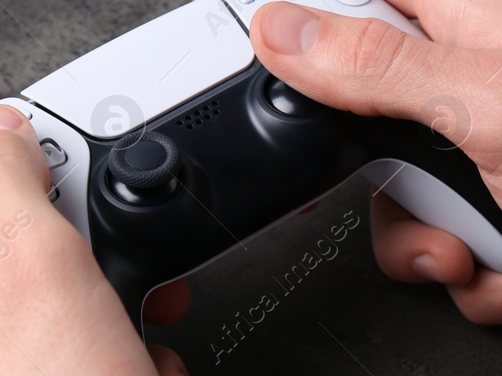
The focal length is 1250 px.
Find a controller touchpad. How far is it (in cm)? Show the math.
Position in the image: (148, 68)
Edges: (52, 111), (242, 29)
Apparent span = sqrt((242 - 52)**2 + (111 - 29)**2) = 207 px
True span ~ 5.6 cm
Depth = focal length * true span / apparent span = 1250 * 5.6 / 207 = 33.8 cm
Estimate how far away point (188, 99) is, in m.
0.34
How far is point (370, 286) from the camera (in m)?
0.38
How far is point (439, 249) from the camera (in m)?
0.37
